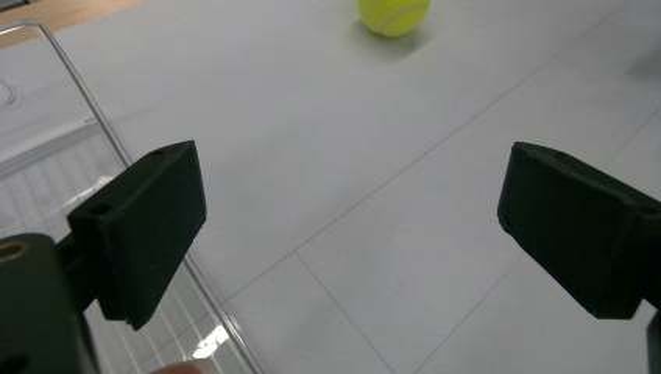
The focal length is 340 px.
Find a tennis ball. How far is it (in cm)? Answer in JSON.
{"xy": [392, 17], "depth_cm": 28.4}
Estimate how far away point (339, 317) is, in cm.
18.6
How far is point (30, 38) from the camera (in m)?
0.321
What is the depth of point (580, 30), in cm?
34.2
